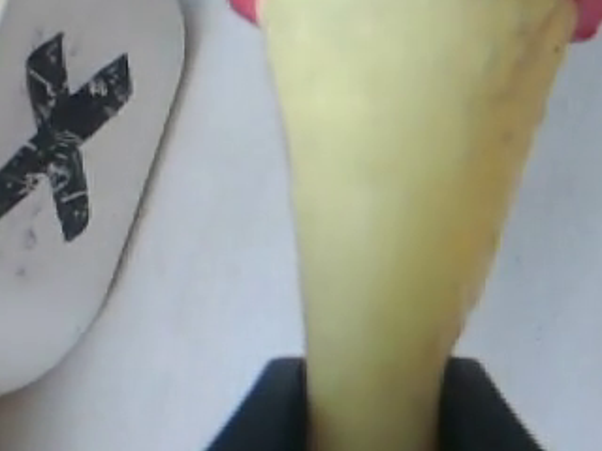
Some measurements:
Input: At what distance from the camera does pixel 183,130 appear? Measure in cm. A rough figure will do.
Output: Around 30 cm.
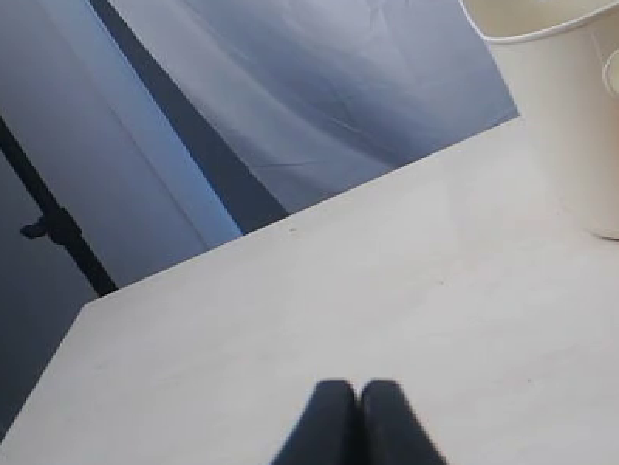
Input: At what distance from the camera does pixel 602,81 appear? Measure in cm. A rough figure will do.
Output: Around 38 cm.
